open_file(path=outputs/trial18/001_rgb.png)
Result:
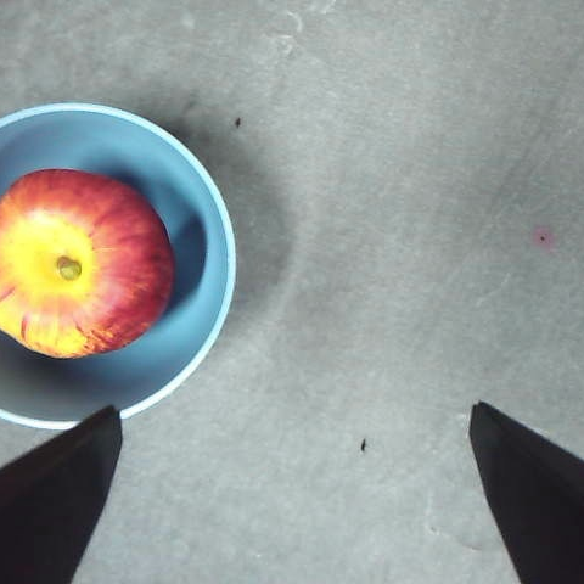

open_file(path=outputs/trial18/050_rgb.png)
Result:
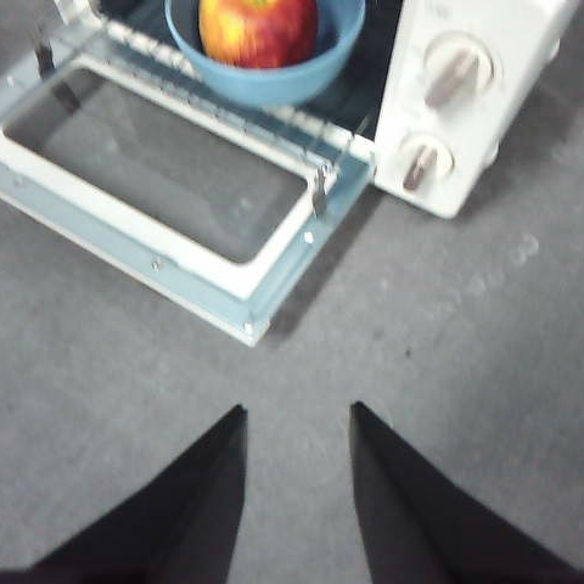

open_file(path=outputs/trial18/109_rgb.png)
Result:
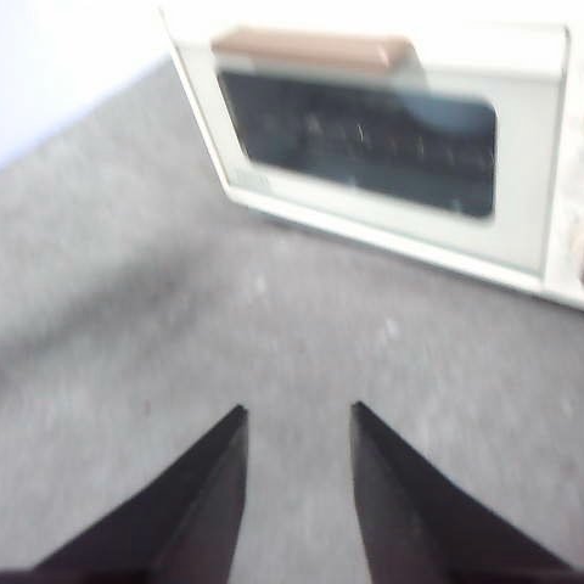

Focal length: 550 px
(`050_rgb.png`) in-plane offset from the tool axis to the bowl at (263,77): Left: 1.9cm and up: 7.2cm
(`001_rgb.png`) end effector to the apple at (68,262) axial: 8.1cm
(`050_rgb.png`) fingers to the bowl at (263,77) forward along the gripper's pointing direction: 23.3cm
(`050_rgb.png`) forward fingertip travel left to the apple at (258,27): 25.0cm
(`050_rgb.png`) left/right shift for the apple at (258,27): Left: 2.3cm
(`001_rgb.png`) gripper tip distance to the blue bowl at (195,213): 13.3cm
